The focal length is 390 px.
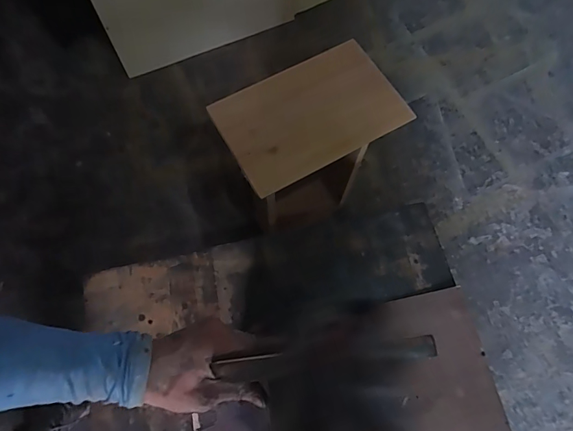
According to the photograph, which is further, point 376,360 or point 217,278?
point 217,278

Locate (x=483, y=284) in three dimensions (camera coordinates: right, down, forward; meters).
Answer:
(0.574, 0.201, 1.131)

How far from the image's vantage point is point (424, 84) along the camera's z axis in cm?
139.3

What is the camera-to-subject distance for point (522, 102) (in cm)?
138.6

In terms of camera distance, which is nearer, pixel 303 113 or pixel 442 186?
pixel 303 113

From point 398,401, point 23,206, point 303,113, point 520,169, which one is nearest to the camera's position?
point 398,401

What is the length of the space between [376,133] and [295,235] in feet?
0.766

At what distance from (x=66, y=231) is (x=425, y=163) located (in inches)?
44.55

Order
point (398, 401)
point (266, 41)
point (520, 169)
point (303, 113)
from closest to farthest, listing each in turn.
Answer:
point (398, 401), point (303, 113), point (520, 169), point (266, 41)

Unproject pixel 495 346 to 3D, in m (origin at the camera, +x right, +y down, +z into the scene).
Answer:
(0.576, 0.360, 1.071)

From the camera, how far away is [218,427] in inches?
23.80

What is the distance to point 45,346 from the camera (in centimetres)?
33.3

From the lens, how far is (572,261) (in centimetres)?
117.8

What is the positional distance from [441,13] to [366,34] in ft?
1.212

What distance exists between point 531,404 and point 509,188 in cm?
63.5

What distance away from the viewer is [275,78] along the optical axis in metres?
0.705

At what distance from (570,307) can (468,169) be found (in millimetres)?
496

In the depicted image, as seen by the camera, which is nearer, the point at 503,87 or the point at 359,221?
the point at 359,221

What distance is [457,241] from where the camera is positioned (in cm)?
117.7

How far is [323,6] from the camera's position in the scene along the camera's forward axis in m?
1.499

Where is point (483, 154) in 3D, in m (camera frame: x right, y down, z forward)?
(0.660, -0.205, 1.301)

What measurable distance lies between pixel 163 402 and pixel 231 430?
293 mm

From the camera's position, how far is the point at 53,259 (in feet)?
3.627
